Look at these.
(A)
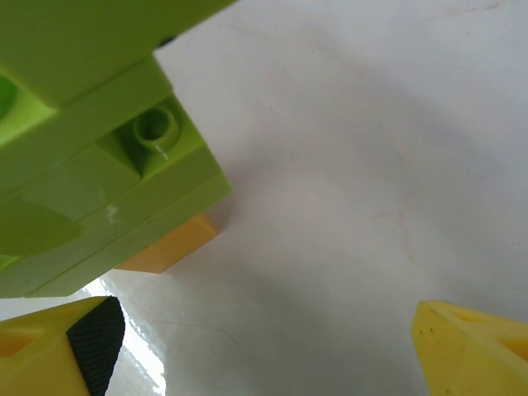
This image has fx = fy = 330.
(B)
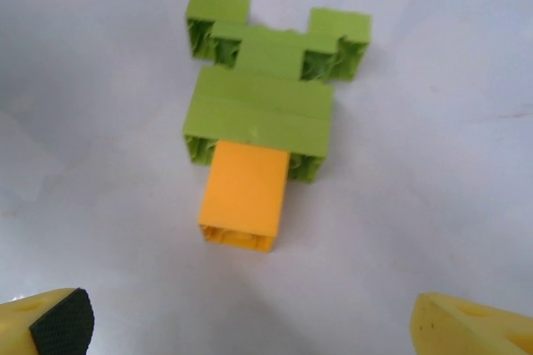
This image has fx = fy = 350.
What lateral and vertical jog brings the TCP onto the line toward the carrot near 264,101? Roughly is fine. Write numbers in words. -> one centimetre right and three centimetres up
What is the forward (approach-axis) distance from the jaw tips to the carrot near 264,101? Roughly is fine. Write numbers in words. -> nine centimetres
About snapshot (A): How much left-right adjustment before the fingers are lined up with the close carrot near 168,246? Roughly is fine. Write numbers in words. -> four centimetres left
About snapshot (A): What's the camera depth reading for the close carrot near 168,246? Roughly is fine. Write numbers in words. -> twelve centimetres
